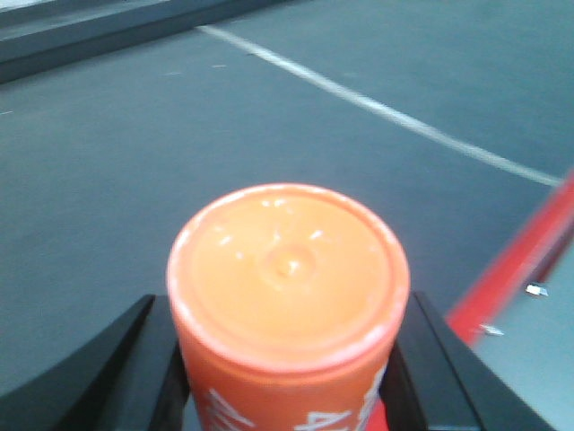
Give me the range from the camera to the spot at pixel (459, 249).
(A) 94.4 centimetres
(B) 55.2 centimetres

(B) 55.2 centimetres

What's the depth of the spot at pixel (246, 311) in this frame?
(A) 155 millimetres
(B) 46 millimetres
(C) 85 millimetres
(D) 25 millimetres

(C) 85 millimetres

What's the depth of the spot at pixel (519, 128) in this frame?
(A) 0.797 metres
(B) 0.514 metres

(A) 0.797 metres

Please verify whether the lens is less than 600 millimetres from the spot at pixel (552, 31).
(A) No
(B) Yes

(A) No

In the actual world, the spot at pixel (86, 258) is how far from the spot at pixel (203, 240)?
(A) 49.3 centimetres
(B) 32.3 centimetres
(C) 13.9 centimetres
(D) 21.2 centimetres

(A) 49.3 centimetres

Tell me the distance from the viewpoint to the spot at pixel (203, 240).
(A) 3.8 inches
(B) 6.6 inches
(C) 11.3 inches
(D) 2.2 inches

(A) 3.8 inches

